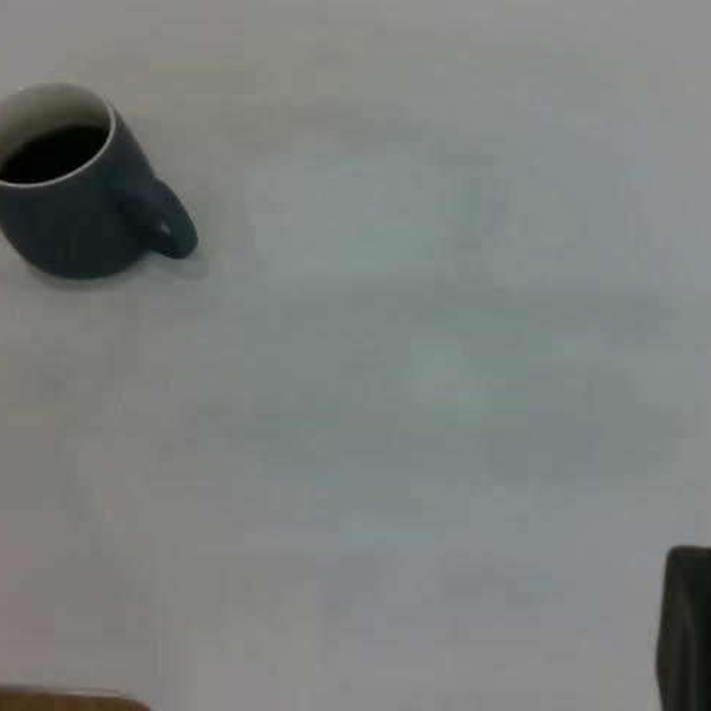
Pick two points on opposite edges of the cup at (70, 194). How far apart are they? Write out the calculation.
Real span ≈ 9.6 cm
Edge pixels: (8, 238), (139, 147)
Apparent span = √((139 - 8)² + (238 - 147)²) = 160 px
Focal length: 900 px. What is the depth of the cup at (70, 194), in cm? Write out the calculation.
Distance = focal length × real span / apparent span = 900 × 9.6 / 160 = 54.0 cm
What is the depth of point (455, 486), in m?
0.50
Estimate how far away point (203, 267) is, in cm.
56.8
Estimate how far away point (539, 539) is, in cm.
48.7
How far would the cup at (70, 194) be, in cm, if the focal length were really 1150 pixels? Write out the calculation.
Distance = focal length × real span / apparent span = 1150 × 9.6 / 160 = 69.0 cm
